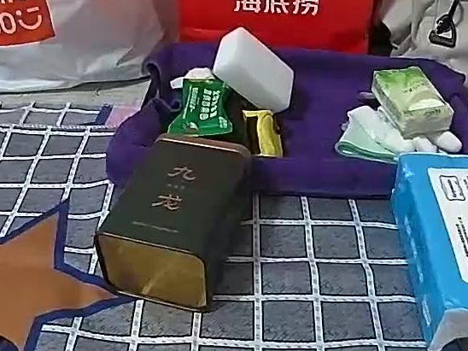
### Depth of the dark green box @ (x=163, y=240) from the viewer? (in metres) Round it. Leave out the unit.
0.33

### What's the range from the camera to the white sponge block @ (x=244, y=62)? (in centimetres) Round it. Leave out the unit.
48

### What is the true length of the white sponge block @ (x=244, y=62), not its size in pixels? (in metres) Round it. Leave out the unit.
0.09

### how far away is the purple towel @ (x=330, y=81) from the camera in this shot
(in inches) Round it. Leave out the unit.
23

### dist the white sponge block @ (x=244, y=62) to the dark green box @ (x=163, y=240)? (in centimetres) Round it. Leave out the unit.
22

